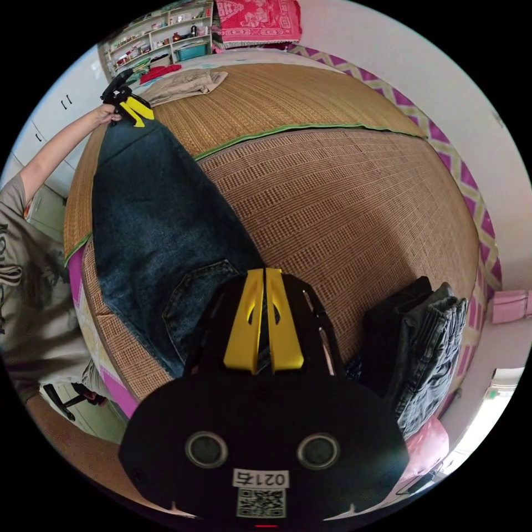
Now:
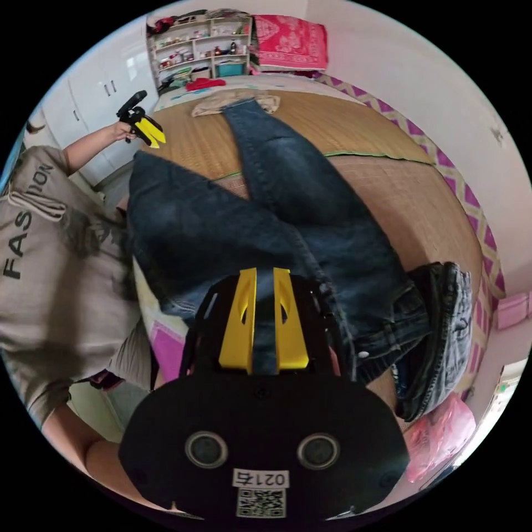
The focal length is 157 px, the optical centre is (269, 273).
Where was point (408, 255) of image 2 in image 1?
[383, 271]
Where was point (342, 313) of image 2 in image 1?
hidden
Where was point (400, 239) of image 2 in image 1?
[374, 248]
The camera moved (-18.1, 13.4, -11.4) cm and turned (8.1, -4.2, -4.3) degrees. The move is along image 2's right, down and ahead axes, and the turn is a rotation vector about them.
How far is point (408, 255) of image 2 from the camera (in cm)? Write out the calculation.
Same point in image 1: (383, 271)
Lens distortion: too large to triangulate
Estimated depth ~ 44.6 cm
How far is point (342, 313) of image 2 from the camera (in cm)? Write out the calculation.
Same point in image 1: hidden, so can't triangulate
Estimated depth ~ 30.8 cm
